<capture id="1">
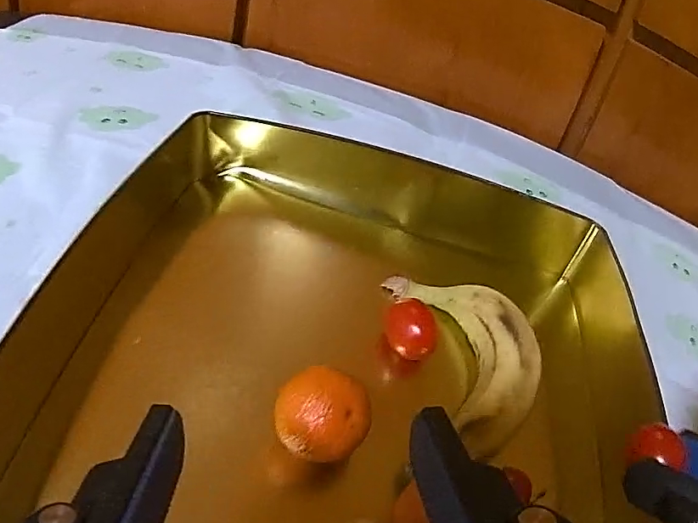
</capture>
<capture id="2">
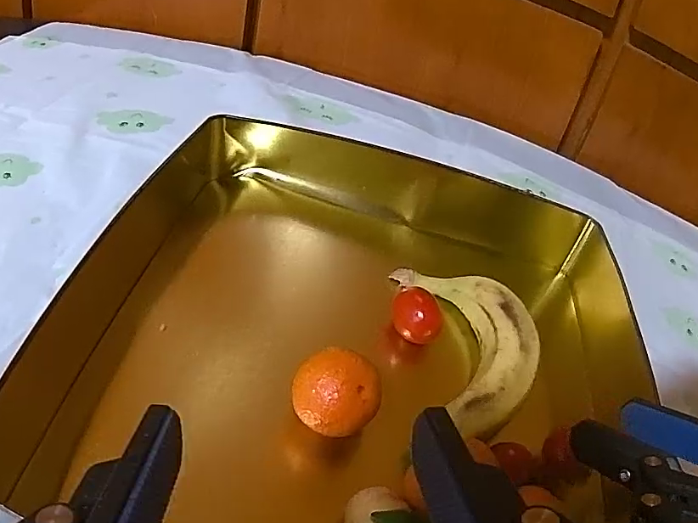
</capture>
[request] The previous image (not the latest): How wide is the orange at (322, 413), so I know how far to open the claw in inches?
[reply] 1.5 in
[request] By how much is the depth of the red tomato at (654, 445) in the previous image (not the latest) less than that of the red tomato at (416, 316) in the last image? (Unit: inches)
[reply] 4.5 in
